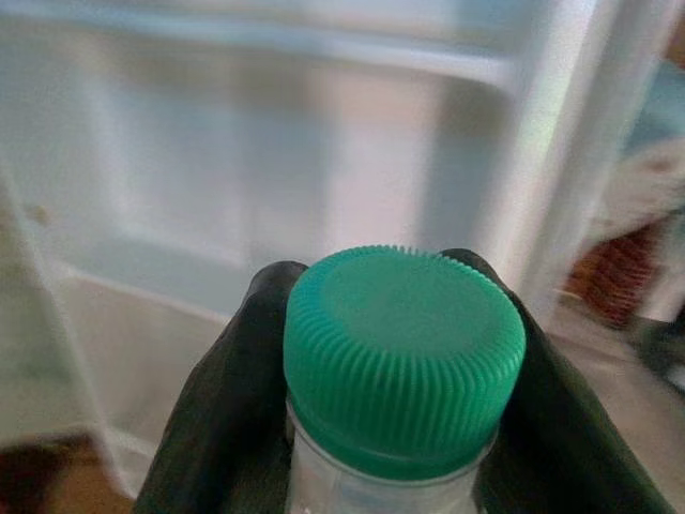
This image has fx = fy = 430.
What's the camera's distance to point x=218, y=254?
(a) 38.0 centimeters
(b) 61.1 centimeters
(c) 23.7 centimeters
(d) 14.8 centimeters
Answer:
a
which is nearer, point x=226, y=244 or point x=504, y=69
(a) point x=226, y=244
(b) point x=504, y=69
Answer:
b
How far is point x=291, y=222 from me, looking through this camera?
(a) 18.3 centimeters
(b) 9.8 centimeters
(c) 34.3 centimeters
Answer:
c
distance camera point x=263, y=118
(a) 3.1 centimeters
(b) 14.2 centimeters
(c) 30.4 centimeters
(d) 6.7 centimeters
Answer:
c
